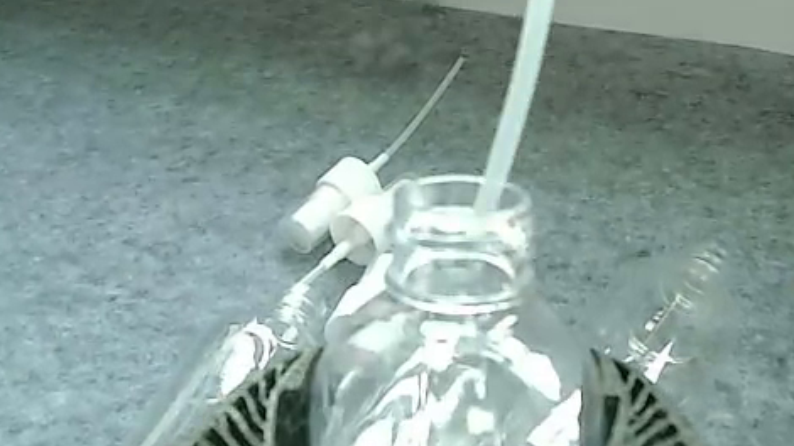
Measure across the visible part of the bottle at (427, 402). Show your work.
Physical span ≈ 3.8 cm
Edge pixels: (313, 402), (581, 402)
Span in the image = 581 - 313 = 268 px
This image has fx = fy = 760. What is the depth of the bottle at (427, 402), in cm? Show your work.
Depth = focal length * physical span / span in the image = 760 * 3.8 / 268 = 10.8 cm
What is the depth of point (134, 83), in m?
0.42
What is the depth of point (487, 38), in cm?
44.0
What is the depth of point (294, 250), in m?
0.30
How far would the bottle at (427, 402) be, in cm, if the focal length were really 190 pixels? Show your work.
Depth = focal length * physical span / span in the image = 190 * 3.8 / 268 = 2.7 cm
